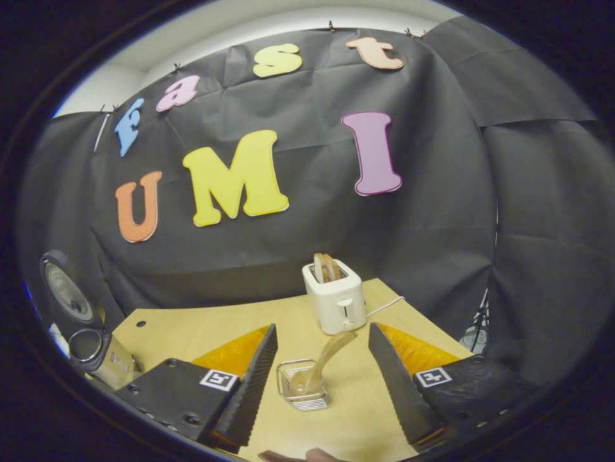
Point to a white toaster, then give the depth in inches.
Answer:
<335, 301>, 17.8 inches
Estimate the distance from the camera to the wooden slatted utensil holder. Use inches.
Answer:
Wooden slatted utensil holder not found.
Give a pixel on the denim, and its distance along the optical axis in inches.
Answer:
Not in view.
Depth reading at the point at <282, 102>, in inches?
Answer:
Approximately 24.0 inches.
